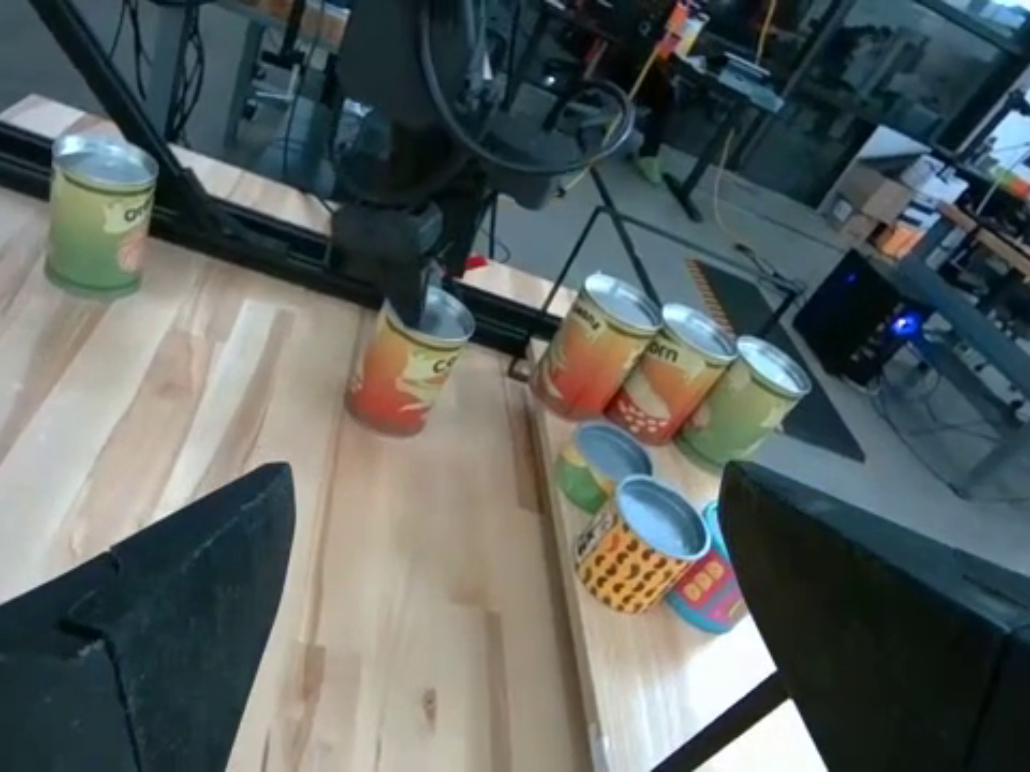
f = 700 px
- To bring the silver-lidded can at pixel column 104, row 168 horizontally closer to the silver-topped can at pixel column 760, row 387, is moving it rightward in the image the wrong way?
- no
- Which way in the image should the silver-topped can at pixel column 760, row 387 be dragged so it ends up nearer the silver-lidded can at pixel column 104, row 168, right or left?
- left
